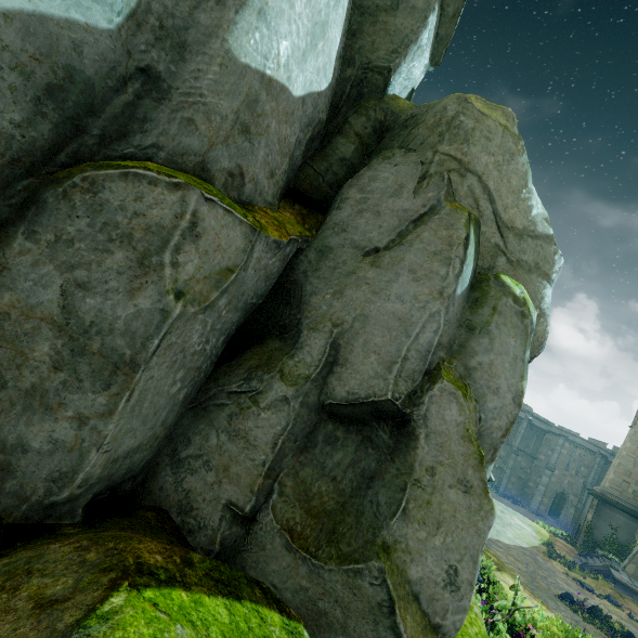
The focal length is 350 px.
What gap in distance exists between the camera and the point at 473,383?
444 cm

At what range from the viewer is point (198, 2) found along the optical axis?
3558mm

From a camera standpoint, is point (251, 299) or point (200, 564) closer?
point (200, 564)

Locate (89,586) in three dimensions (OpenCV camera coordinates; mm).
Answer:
(-1443, 1680, 2183)

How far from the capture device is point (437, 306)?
14.2 ft

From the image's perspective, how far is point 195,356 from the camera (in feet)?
13.5

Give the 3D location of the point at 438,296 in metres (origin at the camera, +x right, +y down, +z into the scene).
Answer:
(1.49, -0.29, 4.37)

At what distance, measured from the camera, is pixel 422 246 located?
15.7 feet

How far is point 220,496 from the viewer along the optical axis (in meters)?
4.12

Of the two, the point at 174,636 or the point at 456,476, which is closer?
the point at 174,636

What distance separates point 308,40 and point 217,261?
12.6ft

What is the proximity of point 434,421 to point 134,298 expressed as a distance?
349 cm

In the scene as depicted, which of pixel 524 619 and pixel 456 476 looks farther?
pixel 524 619

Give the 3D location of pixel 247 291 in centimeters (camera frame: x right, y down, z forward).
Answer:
(-95, -36, 459)

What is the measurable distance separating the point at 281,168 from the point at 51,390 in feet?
14.6

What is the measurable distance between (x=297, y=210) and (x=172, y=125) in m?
3.03

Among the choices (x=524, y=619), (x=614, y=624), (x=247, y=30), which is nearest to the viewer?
(x=247, y=30)

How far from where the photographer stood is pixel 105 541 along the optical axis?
2639 mm

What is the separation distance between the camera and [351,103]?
7.27 metres

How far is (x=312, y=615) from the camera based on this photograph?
3.72 meters

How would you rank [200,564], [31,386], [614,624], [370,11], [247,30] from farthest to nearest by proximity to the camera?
1. [614,624]
2. [370,11]
3. [247,30]
4. [31,386]
5. [200,564]

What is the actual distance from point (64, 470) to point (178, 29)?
4.51m

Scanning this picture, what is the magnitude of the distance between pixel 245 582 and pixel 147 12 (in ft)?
17.2
